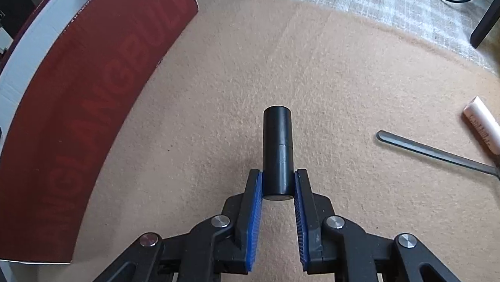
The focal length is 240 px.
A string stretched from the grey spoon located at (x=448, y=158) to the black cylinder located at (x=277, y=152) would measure 0.14 m.
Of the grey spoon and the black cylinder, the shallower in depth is the black cylinder.
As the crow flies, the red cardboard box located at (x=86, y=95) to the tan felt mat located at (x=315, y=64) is 0.19 m.
